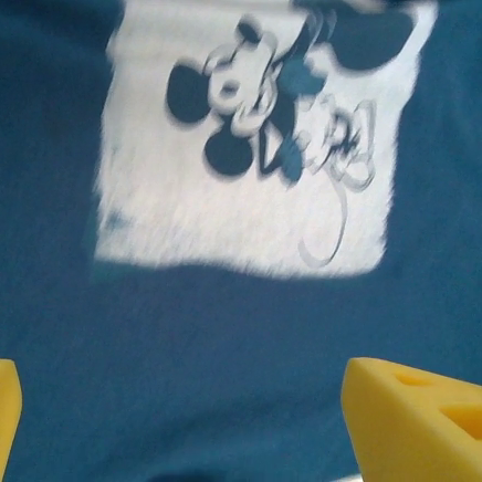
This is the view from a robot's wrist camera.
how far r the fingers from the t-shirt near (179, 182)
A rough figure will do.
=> 11 cm
